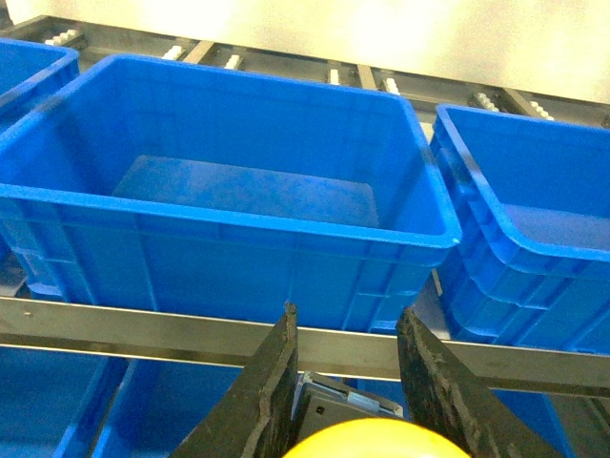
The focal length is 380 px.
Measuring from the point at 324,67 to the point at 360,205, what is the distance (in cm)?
65.6

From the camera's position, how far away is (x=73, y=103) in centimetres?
43.4

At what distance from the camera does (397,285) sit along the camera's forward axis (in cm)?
35.9

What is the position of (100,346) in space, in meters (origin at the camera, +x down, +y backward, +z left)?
(0.119, -0.427, 0.236)

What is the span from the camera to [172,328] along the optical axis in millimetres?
399

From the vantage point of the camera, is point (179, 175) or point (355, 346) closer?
point (355, 346)

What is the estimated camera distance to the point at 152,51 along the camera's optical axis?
1.07 meters

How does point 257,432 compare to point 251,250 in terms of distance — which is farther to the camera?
point 251,250

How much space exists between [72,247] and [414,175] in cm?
36.7

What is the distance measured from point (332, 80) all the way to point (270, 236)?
837mm

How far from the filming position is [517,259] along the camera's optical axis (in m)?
0.35

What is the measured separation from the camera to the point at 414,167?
46.9 centimetres

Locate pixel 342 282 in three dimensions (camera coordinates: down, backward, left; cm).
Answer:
(4.0, -35.7, -2.8)

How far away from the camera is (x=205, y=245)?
0.32 metres

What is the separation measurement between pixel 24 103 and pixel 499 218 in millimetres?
524

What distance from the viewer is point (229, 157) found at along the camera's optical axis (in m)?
0.62

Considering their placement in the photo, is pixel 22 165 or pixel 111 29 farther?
pixel 111 29
